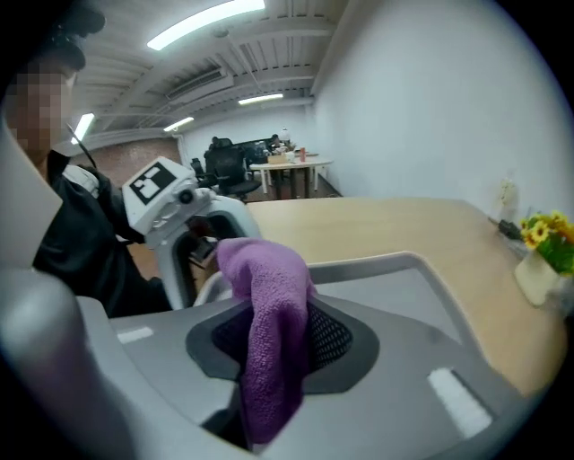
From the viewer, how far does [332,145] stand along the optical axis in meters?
2.344

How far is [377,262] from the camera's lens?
0.462 feet

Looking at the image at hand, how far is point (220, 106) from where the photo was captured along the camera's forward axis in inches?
120.15

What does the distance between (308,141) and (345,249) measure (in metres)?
4.619

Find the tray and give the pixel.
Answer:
[409,293]

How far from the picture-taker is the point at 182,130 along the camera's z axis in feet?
11.031

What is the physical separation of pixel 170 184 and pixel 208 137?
511.6cm

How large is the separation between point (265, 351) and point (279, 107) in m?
4.944

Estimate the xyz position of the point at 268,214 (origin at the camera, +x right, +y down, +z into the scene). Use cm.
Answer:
(-4.3, -2.9, 32.7)

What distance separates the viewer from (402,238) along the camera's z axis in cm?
20.6

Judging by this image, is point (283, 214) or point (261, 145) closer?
point (283, 214)

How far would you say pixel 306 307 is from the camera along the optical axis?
8.4 cm

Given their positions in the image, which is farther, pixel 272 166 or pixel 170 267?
pixel 272 166

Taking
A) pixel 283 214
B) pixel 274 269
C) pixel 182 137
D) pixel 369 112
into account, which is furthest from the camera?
pixel 182 137

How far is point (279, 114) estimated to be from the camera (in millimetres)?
3448

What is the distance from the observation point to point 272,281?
3.29 inches

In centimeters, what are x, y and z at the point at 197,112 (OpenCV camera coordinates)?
(-270.7, -348.4, 296.4)

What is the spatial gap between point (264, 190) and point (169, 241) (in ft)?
9.393

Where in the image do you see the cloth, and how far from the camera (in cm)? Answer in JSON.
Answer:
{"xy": [265, 269], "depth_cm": 9.0}
